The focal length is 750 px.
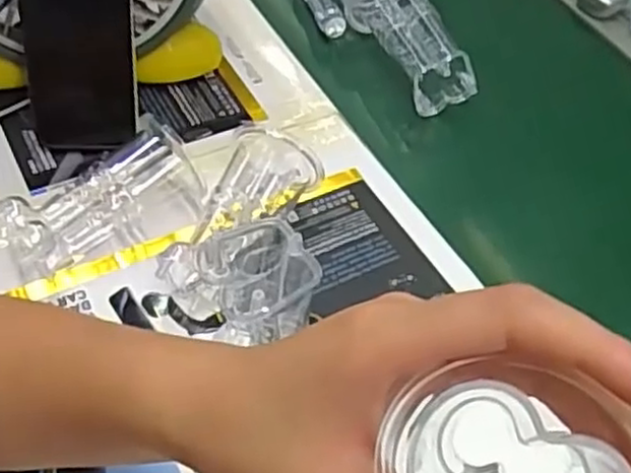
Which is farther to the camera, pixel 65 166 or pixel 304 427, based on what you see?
pixel 65 166

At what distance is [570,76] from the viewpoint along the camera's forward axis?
0.718m

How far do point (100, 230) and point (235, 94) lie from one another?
188mm

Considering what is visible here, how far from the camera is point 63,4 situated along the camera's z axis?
56.4 cm

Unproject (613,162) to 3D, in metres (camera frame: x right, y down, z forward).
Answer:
(0.267, -0.066, 0.688)

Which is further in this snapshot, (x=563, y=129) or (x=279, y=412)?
(x=563, y=129)

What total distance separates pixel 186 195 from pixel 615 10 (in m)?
0.493

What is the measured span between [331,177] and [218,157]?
8.9cm

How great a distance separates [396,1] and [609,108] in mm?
222

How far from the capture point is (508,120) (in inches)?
26.32

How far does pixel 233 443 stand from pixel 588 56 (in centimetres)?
63.4

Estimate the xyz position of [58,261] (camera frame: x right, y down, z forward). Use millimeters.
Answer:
(-172, 17, 492)

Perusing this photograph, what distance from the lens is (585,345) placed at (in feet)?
0.588

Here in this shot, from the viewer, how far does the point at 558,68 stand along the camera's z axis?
0.717 m

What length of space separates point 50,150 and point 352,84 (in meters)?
0.282

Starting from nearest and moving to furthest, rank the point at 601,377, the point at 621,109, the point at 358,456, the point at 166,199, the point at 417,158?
the point at 601,377 < the point at 358,456 < the point at 166,199 < the point at 417,158 < the point at 621,109

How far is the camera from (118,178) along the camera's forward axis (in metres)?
0.502

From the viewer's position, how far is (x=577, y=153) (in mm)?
685

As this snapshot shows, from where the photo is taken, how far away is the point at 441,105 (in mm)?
652

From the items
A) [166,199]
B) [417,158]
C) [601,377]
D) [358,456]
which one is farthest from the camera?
[417,158]

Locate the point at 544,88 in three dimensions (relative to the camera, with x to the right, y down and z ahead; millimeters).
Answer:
(209, -135, 698)

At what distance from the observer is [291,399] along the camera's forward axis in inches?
8.49

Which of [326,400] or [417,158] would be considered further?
[417,158]
